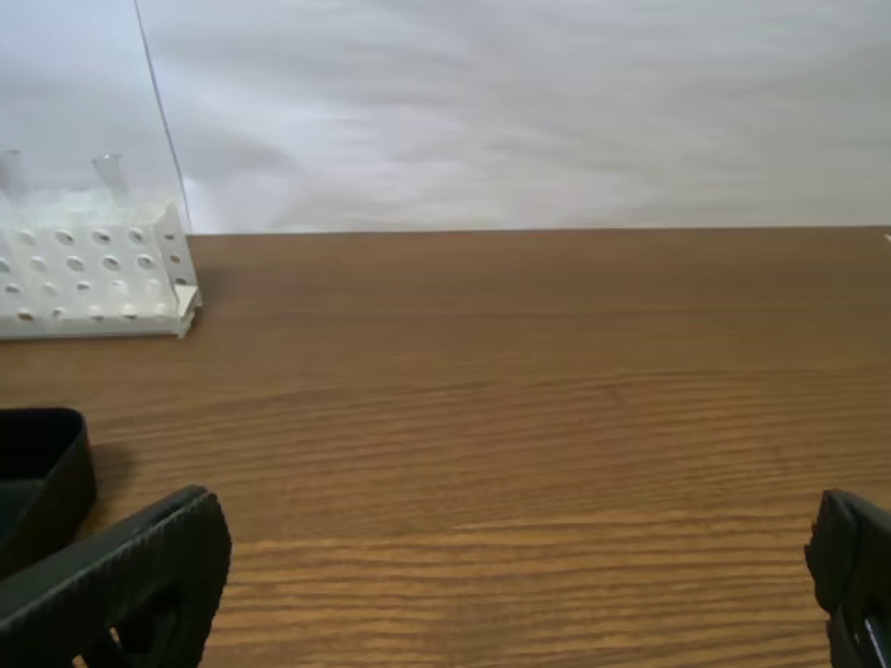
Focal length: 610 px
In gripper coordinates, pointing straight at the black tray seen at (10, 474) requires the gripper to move down.
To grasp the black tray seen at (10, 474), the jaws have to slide left.
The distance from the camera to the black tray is 0.315 metres.
